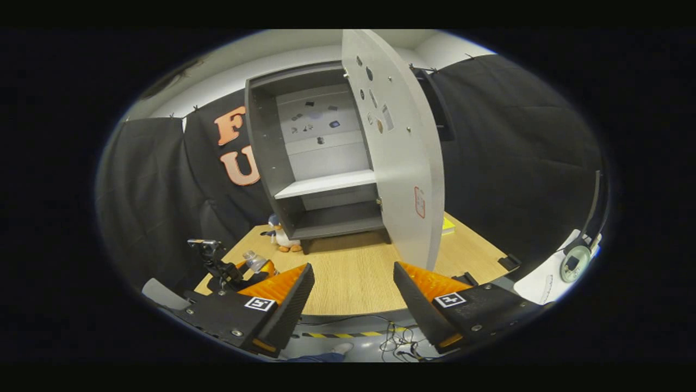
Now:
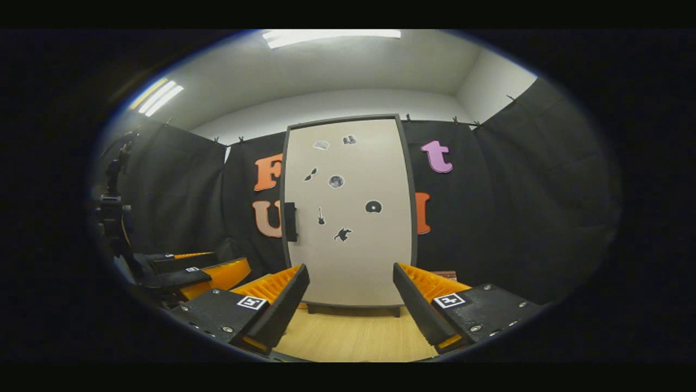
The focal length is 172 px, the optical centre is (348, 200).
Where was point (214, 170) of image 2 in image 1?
[175, 141]
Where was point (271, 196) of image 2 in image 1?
[237, 145]
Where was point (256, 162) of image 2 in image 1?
[215, 121]
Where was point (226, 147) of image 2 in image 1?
[182, 118]
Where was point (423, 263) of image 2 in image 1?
hidden
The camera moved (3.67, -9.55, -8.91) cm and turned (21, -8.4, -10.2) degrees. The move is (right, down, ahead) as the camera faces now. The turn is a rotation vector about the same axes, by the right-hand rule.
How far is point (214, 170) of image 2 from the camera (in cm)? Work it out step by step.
Same point in image 1: (175, 141)
Lens distortion: too large to triangulate
Depth by eye ≈ 123.2 cm
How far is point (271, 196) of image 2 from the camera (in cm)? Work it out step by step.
Same point in image 1: (237, 145)
Lens distortion: too large to triangulate
Depth by eye ≈ 129.1 cm
